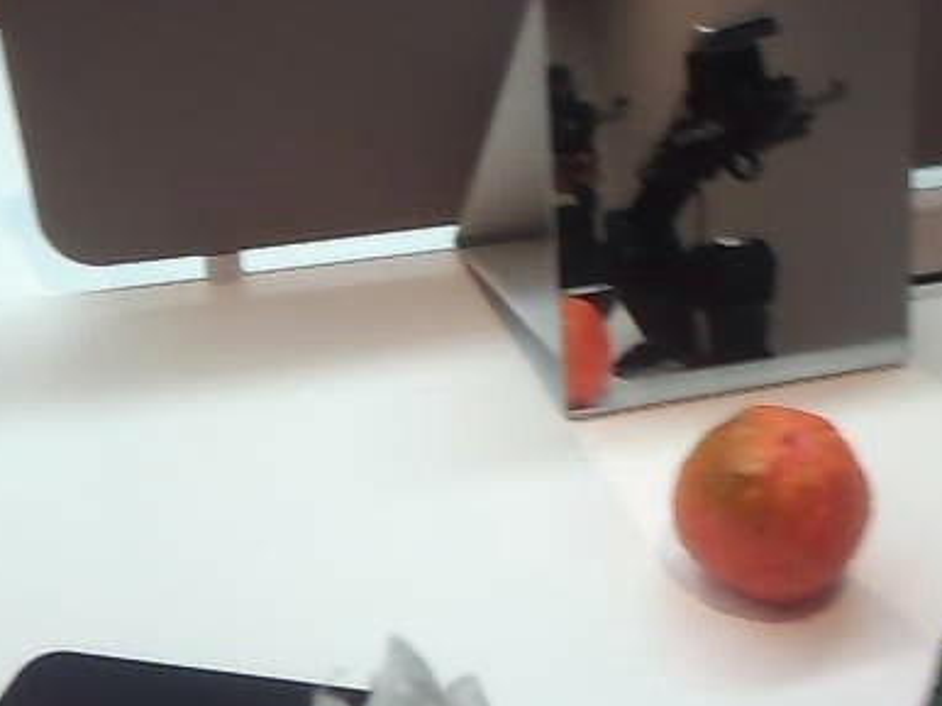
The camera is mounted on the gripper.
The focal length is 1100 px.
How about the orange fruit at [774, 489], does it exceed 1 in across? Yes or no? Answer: Yes
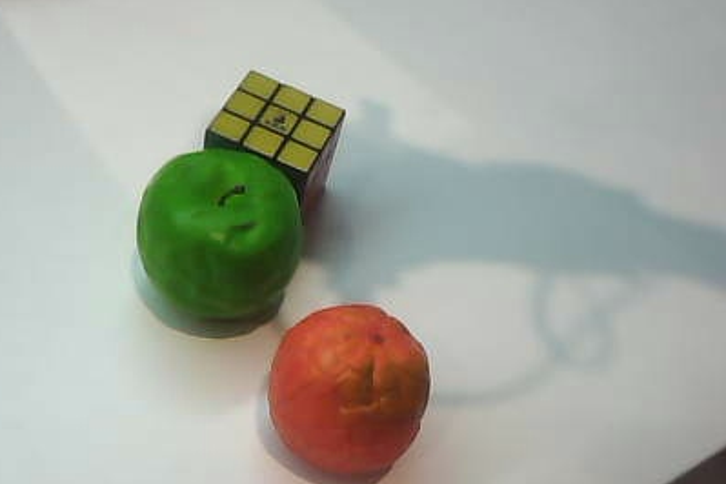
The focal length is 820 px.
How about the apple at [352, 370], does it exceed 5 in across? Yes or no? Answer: No
